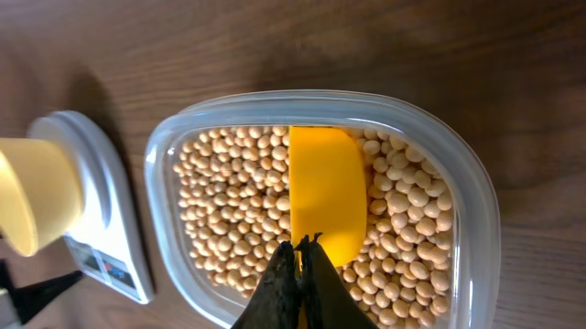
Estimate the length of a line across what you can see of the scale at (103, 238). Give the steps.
Actual size ≈ 22.2 cm
Edge pixels: (61, 111), (126, 295)
Apparent size = √((126 − 61)² + (295 − 111)²) = 195 px
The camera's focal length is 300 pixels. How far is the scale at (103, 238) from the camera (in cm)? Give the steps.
Distance from the camera = focal length × actual size ÷ apparent size = 300 × 22.2 ÷ 195 = 34.2 cm
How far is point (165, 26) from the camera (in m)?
0.23
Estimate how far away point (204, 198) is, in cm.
16.3
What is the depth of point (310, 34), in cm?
17.1
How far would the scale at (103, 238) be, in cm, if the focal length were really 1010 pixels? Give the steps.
Distance from the camera = focal length × actual size ÷ apparent size = 1010 × 22.2 ÷ 195 = 115.0 cm
